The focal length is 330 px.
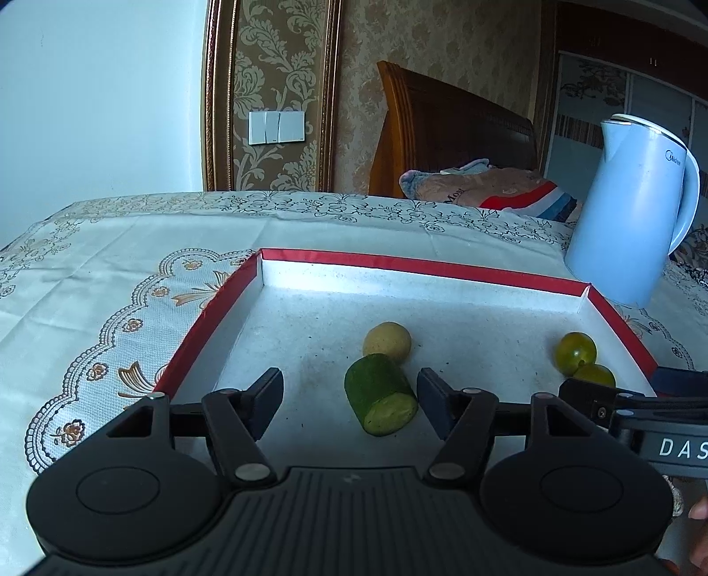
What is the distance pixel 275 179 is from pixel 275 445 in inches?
33.43

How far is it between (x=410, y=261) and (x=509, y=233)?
0.290 metres

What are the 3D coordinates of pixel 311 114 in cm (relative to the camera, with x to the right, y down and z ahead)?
(-11.2, -52.3, 85.7)

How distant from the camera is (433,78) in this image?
1147mm

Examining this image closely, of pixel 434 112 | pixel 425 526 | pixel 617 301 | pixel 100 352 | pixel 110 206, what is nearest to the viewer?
pixel 425 526

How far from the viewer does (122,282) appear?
0.269 metres

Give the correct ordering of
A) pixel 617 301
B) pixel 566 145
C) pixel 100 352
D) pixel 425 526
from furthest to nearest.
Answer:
1. pixel 566 145
2. pixel 617 301
3. pixel 100 352
4. pixel 425 526

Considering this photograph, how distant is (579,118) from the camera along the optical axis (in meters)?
2.474

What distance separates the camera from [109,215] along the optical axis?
1.396ft

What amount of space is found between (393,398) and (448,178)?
1.105 m

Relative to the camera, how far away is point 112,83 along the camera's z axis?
508 mm

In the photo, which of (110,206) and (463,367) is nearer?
(463,367)

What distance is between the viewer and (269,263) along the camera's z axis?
267mm

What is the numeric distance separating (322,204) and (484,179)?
3.239 feet

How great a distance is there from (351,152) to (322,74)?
31.9 centimetres

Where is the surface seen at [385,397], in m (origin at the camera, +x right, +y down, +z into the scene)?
(0.017, 0.048, 0.150)

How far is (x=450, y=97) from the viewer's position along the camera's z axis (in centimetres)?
122.8

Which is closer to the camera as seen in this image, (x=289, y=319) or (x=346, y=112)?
(x=289, y=319)

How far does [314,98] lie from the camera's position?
0.840 metres

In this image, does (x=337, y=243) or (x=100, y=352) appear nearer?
(x=100, y=352)

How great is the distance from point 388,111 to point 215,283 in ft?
3.365

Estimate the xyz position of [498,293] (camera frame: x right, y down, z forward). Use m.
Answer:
(0.131, -0.001, 0.271)

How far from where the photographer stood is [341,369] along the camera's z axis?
0.205 meters
